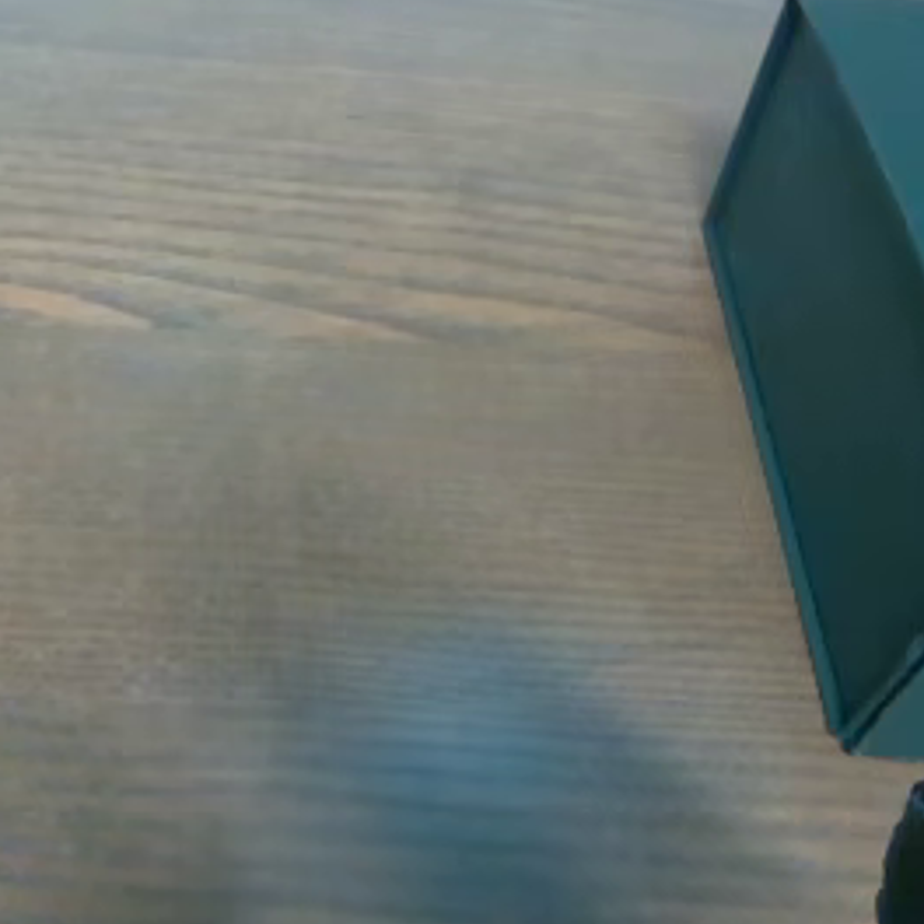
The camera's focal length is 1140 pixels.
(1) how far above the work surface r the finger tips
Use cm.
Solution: Roughly 12.7cm.
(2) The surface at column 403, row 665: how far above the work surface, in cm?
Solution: Roughly 0.0cm.
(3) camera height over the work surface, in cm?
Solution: Roughly 22.1cm.
